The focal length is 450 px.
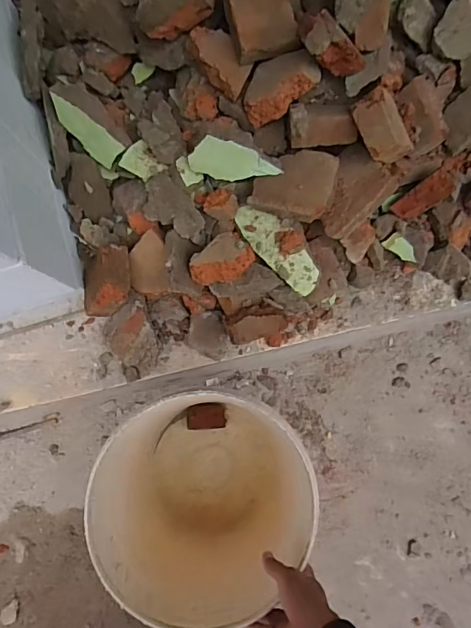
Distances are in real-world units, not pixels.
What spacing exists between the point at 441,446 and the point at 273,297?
21.52 inches

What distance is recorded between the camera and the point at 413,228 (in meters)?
0.86

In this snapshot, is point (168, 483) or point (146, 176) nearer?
point (146, 176)

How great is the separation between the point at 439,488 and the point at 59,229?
937 mm

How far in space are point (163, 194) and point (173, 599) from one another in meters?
0.61

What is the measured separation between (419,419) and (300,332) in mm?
374

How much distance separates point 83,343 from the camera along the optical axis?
0.84 m

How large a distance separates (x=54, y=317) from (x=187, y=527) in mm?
479

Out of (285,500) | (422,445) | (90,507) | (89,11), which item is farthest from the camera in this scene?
(422,445)

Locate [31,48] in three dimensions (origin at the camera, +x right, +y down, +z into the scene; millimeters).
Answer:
(-335, -435, 734)

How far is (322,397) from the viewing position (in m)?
0.98

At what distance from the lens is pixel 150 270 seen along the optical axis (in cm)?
81.2

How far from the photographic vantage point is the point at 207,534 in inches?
34.41

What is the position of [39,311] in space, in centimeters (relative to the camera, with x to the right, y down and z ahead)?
(-36.7, -0.5, 83.8)

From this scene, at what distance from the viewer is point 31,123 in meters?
0.77

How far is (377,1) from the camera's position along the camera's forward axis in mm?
627

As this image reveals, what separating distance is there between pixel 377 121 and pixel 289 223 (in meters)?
0.20

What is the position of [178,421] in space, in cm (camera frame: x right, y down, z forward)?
(-12.1, 22.7, 94.7)

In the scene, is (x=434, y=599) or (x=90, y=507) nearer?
(x=90, y=507)

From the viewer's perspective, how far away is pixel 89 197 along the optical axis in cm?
82.6

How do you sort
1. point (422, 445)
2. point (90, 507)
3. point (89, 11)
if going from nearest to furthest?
point (90, 507), point (89, 11), point (422, 445)

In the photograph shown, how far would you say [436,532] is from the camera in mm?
962
